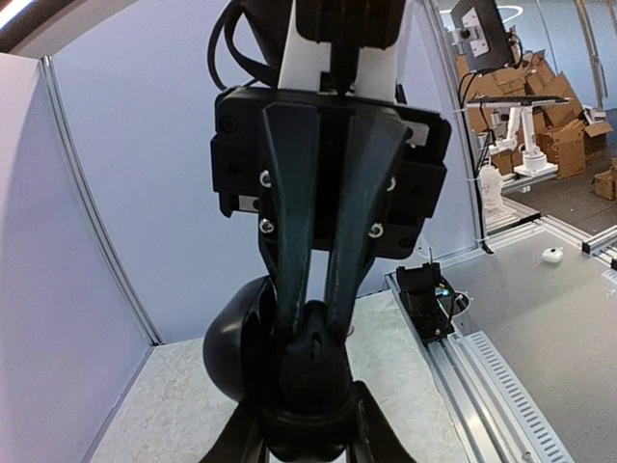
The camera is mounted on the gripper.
Input: Tell me which of pixel x=566, y=361 and pixel x=466, y=104 is more distant from the lens.
Output: Pixel x=466, y=104.
Input: Is pixel x=85, y=275 less than 40cm from the camera?
Output: Nope.
Input: From the camera's point of view, which is nearer: pixel x=279, y=294 or pixel x=110, y=69?
Output: Pixel x=279, y=294.
